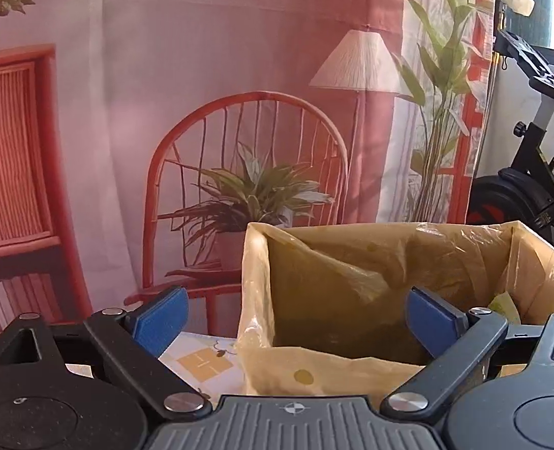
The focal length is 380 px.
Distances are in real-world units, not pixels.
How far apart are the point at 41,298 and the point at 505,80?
173.1 centimetres

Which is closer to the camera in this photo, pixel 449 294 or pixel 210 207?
pixel 449 294

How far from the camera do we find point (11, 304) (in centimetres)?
52.2

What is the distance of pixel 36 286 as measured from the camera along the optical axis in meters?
0.535

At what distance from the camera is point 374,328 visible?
1.308ft

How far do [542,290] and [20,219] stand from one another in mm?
683

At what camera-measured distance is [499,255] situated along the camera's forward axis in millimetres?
373

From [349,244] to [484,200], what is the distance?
1.106 m

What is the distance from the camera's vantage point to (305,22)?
0.592 metres

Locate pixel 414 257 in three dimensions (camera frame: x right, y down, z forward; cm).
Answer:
(14.3, 3.5, 37.9)

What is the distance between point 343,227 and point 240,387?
0.796 feet

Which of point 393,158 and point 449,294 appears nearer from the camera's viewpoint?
point 449,294

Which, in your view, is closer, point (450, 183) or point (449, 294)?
point (449, 294)

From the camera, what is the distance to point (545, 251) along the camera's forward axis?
31.9 cm

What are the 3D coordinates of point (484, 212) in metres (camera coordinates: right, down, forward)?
(0.756, -0.037, 1.248)

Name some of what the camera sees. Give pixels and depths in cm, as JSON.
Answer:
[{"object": "table", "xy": [201, 360], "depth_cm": 48.6}]

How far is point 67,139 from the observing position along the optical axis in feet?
1.593

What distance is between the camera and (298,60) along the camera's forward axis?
61.9 centimetres
